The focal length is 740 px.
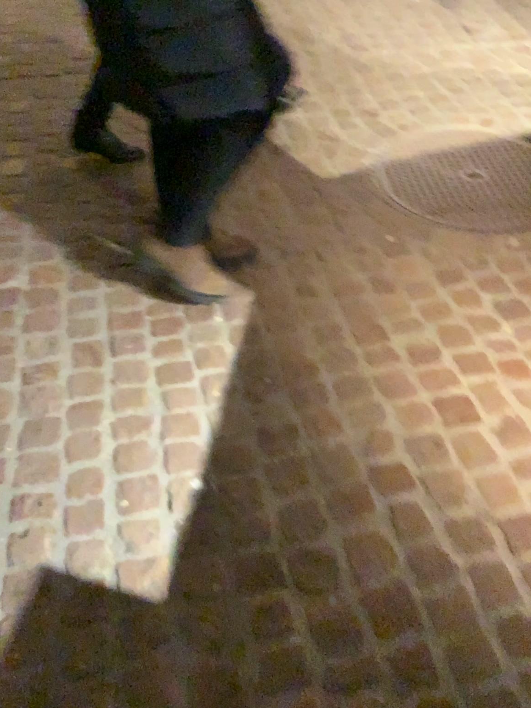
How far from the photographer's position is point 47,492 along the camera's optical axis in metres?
1.63

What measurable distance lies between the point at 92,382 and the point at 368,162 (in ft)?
4.64

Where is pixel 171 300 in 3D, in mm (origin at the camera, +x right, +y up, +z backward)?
(-267, 155, -2099)

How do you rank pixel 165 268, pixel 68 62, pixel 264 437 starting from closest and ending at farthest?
1. pixel 264 437
2. pixel 165 268
3. pixel 68 62

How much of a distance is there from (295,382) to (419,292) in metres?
0.52

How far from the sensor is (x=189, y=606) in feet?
4.72

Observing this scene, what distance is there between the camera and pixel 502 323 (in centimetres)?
204

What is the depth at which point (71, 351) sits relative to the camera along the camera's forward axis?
6.41ft

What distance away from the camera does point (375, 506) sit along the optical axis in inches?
63.1

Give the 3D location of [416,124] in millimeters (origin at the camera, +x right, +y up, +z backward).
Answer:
(615, 937, -2955)

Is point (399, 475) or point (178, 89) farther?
point (399, 475)

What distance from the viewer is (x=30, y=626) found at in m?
1.41

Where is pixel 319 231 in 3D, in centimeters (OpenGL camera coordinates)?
(18, 40, -237)

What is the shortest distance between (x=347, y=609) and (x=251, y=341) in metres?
0.79

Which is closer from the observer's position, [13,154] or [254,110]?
[254,110]

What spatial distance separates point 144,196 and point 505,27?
2355 millimetres

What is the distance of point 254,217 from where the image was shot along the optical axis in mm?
2407

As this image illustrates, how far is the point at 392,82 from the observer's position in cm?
323

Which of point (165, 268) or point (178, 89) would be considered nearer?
point (178, 89)

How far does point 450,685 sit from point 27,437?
1.06 metres

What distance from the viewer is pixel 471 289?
7.07ft

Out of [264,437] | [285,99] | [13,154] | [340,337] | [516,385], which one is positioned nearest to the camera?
[285,99]

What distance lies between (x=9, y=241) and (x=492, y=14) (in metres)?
2.90
